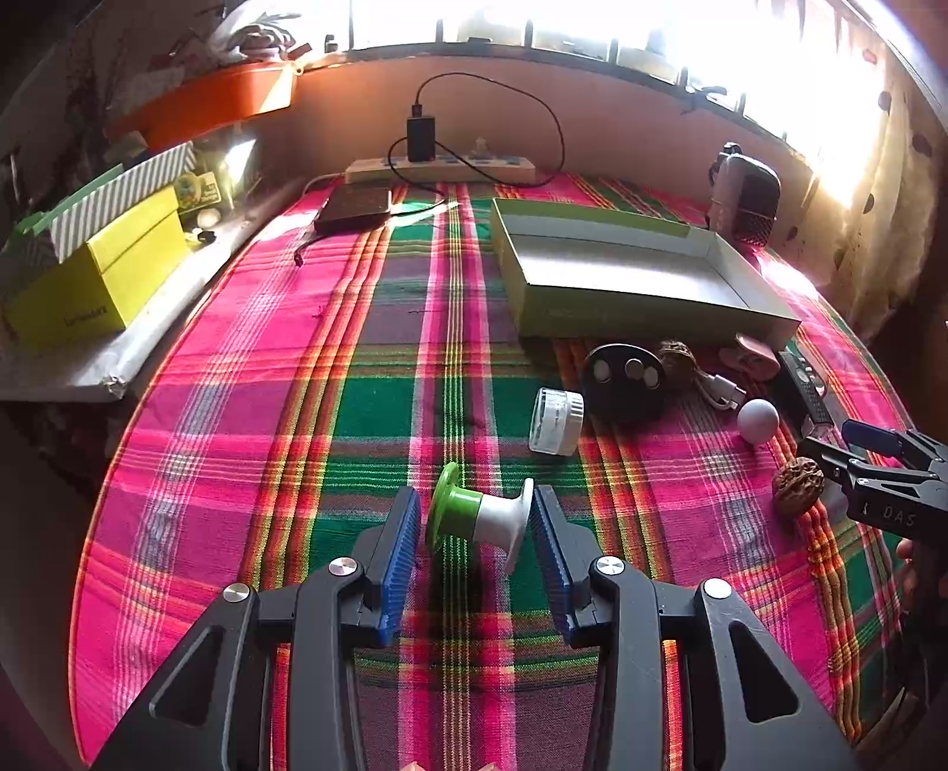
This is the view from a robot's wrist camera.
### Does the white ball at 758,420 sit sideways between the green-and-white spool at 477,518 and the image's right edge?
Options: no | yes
yes

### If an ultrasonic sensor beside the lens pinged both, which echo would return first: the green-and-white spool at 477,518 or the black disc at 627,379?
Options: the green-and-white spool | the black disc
the green-and-white spool

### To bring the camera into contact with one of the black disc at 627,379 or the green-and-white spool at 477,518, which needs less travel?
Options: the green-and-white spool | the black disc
the green-and-white spool

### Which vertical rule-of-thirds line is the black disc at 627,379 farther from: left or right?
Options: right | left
left

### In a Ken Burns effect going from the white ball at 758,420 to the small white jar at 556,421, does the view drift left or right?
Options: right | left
left

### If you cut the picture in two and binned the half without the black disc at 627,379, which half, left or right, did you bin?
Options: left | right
left

